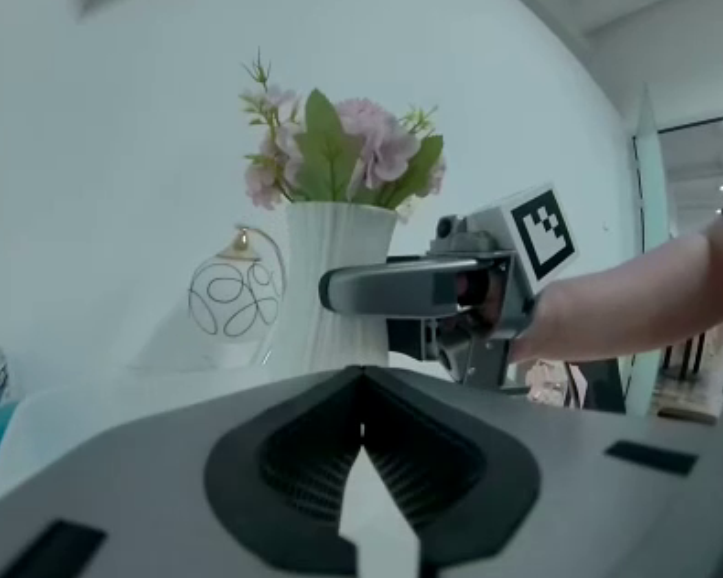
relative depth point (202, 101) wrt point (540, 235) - 9.6 inches
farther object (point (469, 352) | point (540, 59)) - point (540, 59)
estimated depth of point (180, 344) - 18.0 inches
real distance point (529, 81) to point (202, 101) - 50.1 inches
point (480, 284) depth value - 7.0 inches
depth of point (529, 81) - 34.3 inches
